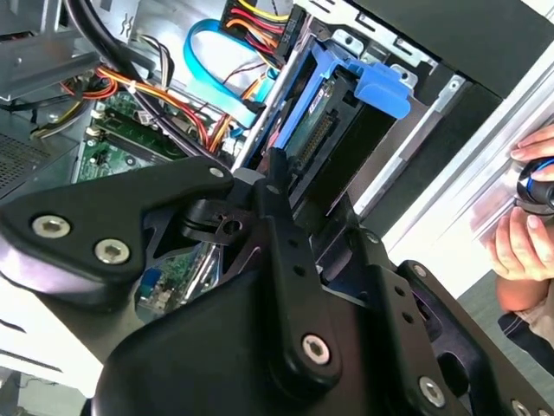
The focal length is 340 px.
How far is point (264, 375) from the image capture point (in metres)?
0.06

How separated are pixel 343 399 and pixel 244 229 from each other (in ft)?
0.21

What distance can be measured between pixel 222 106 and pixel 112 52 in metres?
0.13

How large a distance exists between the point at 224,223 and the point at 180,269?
0.37m

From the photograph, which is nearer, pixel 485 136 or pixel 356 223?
pixel 356 223

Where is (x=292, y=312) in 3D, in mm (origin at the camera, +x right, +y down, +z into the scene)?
(3, 22, 69)

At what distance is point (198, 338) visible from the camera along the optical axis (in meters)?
0.06

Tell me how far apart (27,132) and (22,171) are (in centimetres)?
6.7

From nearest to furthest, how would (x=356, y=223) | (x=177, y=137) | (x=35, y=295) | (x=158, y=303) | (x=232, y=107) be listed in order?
(x=35, y=295), (x=356, y=223), (x=232, y=107), (x=177, y=137), (x=158, y=303)

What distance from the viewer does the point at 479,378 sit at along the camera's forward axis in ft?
0.28

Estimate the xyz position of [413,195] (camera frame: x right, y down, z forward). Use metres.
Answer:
(0.081, -0.006, 0.202)

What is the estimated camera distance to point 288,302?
7.2 cm

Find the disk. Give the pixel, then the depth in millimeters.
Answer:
(334, 105), 126 millimeters

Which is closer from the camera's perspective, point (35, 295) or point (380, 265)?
point (35, 295)

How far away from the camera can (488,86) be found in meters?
0.17

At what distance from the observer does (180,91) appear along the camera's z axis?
1.141ft

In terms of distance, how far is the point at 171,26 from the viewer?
12.45 inches

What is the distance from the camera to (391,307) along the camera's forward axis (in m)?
0.09
